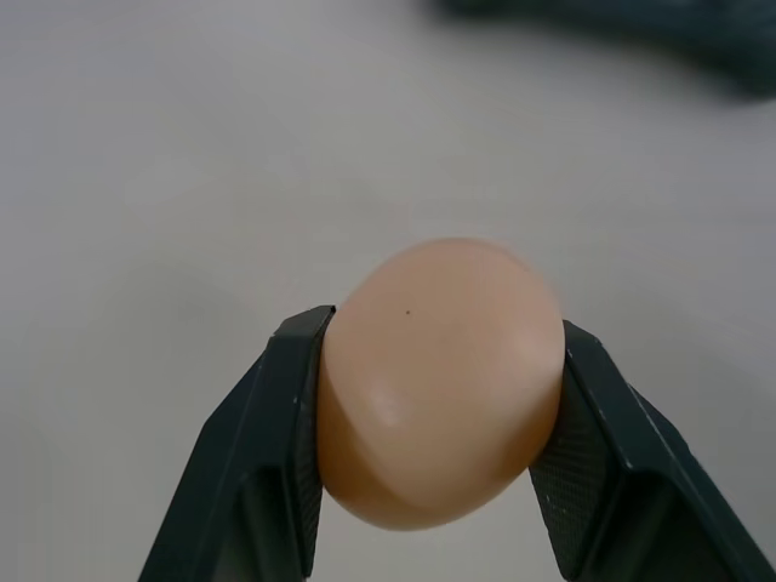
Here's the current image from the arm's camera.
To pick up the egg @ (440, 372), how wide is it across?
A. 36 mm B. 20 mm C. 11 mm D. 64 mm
A.
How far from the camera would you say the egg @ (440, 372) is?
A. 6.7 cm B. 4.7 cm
A.
